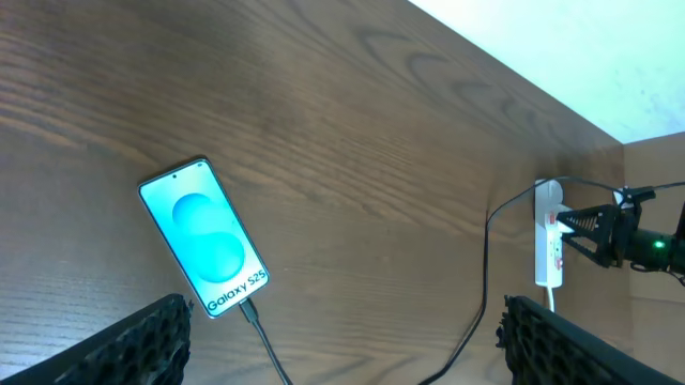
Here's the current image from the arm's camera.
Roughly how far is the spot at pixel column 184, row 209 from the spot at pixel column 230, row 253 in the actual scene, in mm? Around 62 millimetres.
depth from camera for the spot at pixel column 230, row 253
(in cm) Around 34.8 centimetres.
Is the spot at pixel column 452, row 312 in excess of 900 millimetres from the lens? Nope.
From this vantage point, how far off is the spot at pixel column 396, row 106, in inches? Around 20.0 inches.
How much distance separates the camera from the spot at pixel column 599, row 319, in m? Around 0.777 metres.
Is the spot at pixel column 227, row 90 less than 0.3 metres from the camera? Nope.
